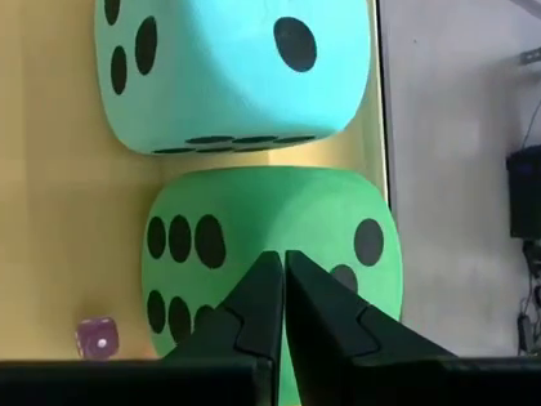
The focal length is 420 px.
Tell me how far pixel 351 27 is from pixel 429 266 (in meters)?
1.890

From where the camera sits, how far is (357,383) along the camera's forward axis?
0.057 metres

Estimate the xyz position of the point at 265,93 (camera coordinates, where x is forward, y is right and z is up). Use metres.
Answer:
(0.131, -0.002, 0.034)

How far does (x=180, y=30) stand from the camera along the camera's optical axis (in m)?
0.120

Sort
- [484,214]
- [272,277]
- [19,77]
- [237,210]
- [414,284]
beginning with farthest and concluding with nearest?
[484,214] → [414,284] → [19,77] → [237,210] → [272,277]

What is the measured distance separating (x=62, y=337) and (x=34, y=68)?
10.8 cm

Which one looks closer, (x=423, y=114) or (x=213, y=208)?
(x=213, y=208)

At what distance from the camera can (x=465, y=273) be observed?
81.76 inches

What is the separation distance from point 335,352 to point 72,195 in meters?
0.142

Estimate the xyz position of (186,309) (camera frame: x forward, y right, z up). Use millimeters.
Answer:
(147, -30, -38)

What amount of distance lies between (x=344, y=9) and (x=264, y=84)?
0.046 metres

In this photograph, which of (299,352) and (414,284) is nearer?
(299,352)

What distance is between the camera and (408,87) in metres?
1.831

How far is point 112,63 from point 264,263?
0.107 m

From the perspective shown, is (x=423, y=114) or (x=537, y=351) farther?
(x=537, y=351)

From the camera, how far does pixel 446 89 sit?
2019 millimetres

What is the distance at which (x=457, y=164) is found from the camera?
2.055 meters

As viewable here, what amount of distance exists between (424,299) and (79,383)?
1988 millimetres

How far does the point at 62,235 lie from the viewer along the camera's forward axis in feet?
0.549

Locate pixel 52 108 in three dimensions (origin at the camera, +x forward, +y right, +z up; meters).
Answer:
(0.166, -0.089, 0.038)

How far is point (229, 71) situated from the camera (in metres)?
0.123

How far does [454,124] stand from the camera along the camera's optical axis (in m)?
2.049

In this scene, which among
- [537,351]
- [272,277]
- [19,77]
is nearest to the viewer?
[272,277]
